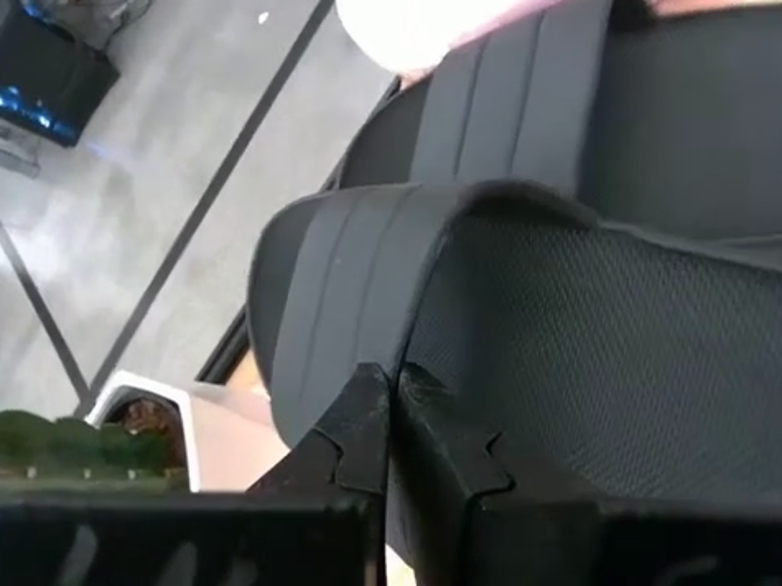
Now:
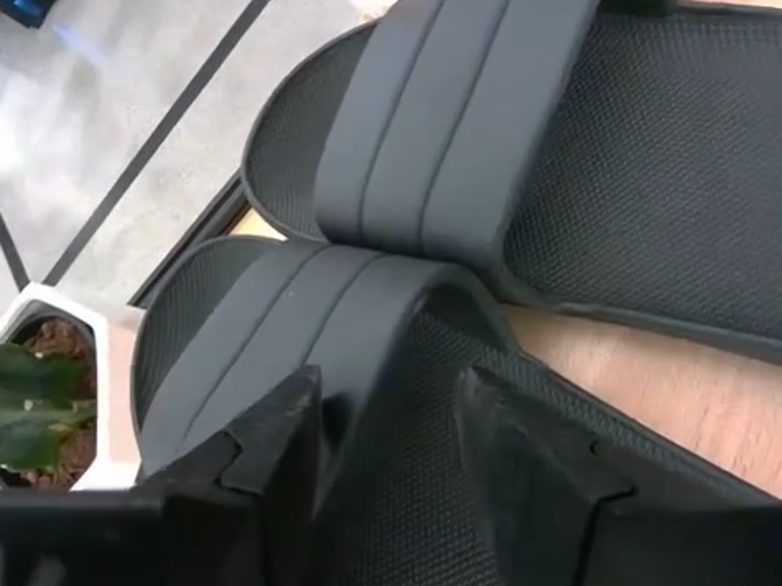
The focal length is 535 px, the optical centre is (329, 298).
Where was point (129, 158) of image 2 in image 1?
[165, 251]
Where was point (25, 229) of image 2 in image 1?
[75, 330]
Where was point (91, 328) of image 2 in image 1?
[175, 403]
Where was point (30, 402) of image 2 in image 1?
[133, 472]
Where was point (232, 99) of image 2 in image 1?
[255, 184]
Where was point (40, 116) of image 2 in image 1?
[81, 223]
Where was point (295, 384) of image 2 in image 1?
on the gripper
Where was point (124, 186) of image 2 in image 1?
[163, 277]
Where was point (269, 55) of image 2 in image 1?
[284, 140]
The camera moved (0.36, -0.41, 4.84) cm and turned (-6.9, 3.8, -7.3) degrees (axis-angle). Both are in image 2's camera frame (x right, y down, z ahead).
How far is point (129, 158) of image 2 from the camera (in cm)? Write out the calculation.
Same point in image 1: (165, 251)
Lens distortion: small
With the camera's turn undone = (165, 251) rotated by (6.9, -3.8, 7.3) degrees = (133, 159)
Shift in x = 133 - 129 = 4 px, too small to triangulate
Depth by eye ≈ 185.0 cm
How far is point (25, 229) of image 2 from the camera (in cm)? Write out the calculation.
Same point in image 1: (75, 330)
Lens distortion: small
With the camera's turn undone = (75, 330) rotated by (6.9, -3.8, 7.3) degrees = (31, 229)
Shift in x = 31 - 25 = 6 px, too small to triangulate
Depth by eye ≈ 205.9 cm
